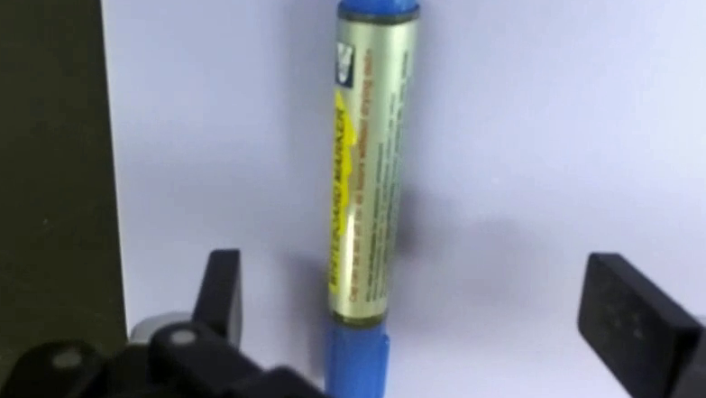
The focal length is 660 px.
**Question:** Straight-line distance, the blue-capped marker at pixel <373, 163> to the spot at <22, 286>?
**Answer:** 116 mm.

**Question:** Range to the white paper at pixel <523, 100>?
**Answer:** 184 mm.

